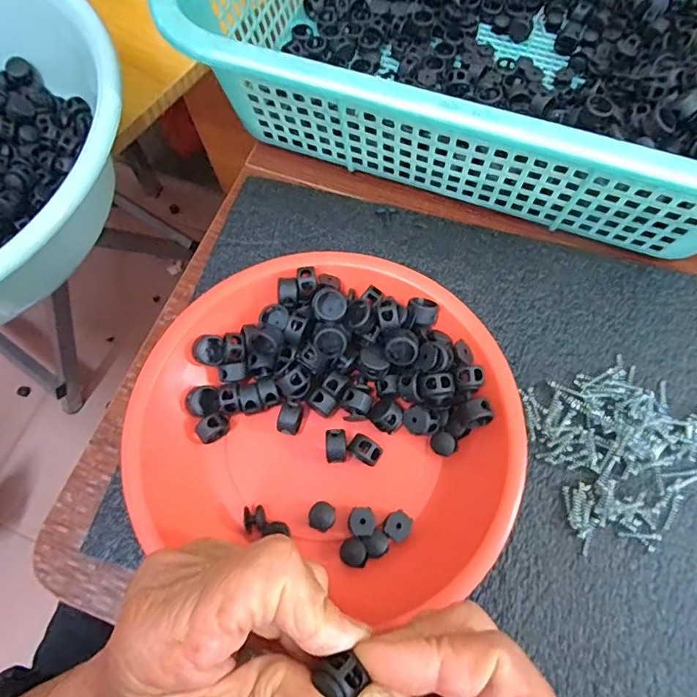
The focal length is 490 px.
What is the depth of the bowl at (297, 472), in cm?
26.0
